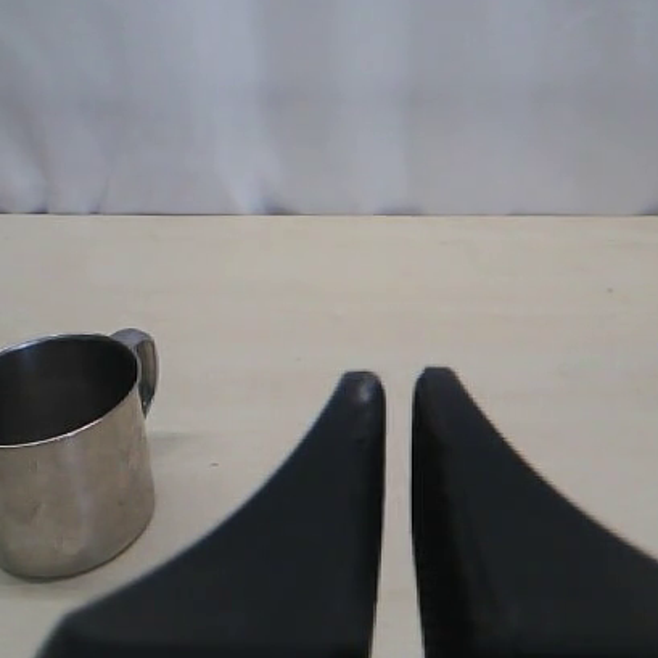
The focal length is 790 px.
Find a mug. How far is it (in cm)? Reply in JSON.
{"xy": [42, 419], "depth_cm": 40.2}
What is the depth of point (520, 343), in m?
0.539
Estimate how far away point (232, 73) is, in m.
0.663
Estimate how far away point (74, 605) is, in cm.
34.9
